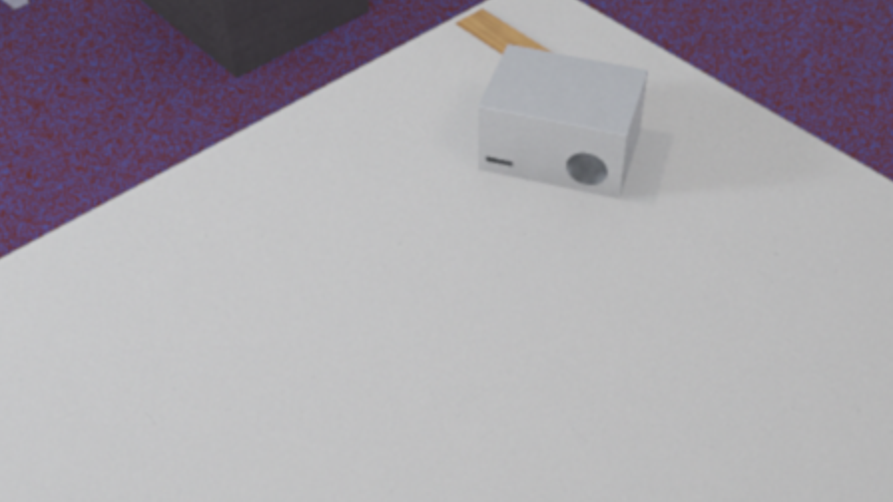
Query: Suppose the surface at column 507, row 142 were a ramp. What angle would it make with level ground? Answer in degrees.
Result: ~90 deg
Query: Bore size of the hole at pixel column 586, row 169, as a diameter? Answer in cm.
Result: ~3.2 cm
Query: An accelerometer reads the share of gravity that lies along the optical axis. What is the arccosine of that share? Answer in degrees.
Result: ~43 deg
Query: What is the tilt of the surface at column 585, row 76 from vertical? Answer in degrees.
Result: ~90 deg
